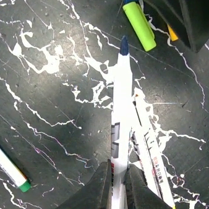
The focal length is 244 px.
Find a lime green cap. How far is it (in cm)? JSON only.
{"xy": [138, 24], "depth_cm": 20.6}
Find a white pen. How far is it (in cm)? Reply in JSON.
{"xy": [121, 106], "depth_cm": 11.1}
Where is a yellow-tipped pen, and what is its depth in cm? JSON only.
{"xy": [152, 159], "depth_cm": 24.0}
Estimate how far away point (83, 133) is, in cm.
22.8
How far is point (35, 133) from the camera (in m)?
0.219
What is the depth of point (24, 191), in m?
0.229
